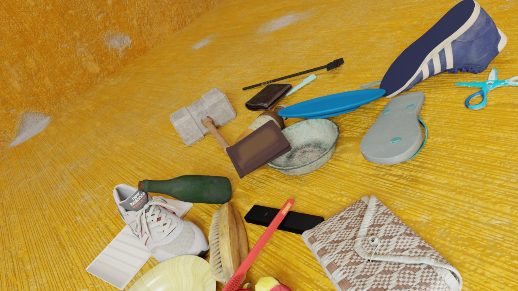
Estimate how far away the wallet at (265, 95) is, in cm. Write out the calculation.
Edges: (252, 110), (286, 83)
Real size across the view ≈ 11.7 cm
Size in pixels = √((286 − 252)² + (110 − 83)²) = 43 px
Focal length ≈ 370 px
Distance = focal length × real size / size in pixels = 370 × 11.7 / 43 = 100.7 cm
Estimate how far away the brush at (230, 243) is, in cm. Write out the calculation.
Edges: (223, 203), (227, 281)
Real size across the view ≈ 12.7 cm
Size in pixels = √((227 − 223)² + (281 − 203)²) = 78 px
Distance = focal length × real size / size in pixels = 370 × 12.7 / 78 = 60.2 cm
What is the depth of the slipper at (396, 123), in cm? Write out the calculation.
Edges: (394, 97), (394, 164)
Real size across the view ≈ 11.8 cm
Size in pixels = 164 − 97 = 67 px
Distance = focal length × real size / size in pixels = 370 × 11.8 / 67 = 65.2 cm
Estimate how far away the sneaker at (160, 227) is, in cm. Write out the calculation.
Edges: (118, 184), (189, 254)
Real size across the view ≈ 18.4 cm
Size in pixels = √((189 − 118)² + (254 − 184)²) = 100 px
Distance = focal length × real size / size in pixels = 370 × 18.4 / 100 = 68.1 cm
